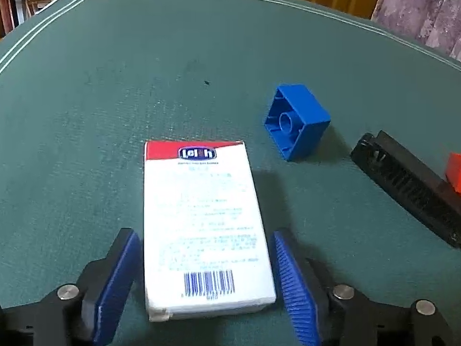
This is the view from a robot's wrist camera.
Against the white box at pixel (206, 253), is the blue block at pixel (296, 123) positioned right or left in this shot?
right
Pretend the robot grabs the white box at pixel (206, 253) and brings it to the black comb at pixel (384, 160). Does the gripper carry it left or right in the frame?
right
Would carrying the white box at pixel (206, 253) to the black comb move it farther from the camera or closer to the camera?
farther
Check this for me: is the white box at pixel (206, 253) wider than 29 millimetres?
Yep.
The blue block at pixel (296, 123) doesn't move. Which direction in the frame, up or down, does the white box at pixel (206, 253) have to travel to reach it?
up
To be at the white box at pixel (206, 253), must the blue block at pixel (296, 123) go farther from the camera or closer to it?
closer
Starting at the white box at pixel (206, 253) in the picture, would you move down or up to reach the black comb?
up
